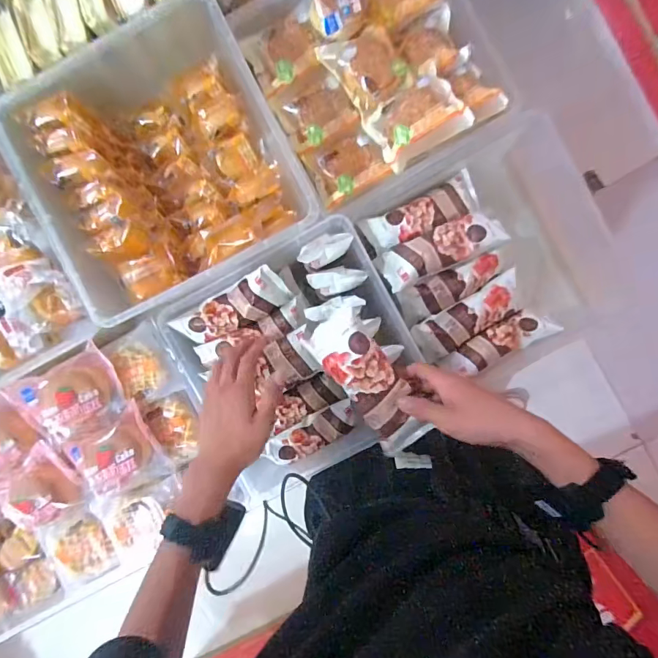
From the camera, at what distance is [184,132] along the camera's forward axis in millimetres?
566

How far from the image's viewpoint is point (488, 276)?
1.823ft

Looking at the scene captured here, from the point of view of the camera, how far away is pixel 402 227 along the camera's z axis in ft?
1.84

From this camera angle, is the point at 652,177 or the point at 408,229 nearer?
the point at 408,229

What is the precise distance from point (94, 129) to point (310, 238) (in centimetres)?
30.3

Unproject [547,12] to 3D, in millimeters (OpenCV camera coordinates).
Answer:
(619, -893, 1235)

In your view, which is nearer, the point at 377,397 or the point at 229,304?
the point at 377,397

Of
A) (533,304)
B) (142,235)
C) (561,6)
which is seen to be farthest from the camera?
(561,6)

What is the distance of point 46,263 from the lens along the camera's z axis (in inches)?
19.67

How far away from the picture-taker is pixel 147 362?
56.5 centimetres

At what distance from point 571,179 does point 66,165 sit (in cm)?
148.8

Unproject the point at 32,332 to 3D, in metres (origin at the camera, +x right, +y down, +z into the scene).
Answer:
(-0.379, 0.007, 0.531)

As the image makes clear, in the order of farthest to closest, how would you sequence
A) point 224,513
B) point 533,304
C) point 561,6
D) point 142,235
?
point 561,6 > point 533,304 > point 142,235 > point 224,513

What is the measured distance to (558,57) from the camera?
1.28 metres

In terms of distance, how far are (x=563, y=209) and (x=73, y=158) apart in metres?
1.54

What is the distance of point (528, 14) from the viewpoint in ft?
4.13

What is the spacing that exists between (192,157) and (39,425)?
0.40m

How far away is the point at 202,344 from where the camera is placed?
1.897ft

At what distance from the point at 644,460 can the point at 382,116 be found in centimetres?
125.7

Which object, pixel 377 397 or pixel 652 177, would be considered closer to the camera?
pixel 377 397

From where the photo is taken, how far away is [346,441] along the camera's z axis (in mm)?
573

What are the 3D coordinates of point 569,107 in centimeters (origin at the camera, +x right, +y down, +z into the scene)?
(74.4, -68.1, 132.6)

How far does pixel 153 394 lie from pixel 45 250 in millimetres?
214
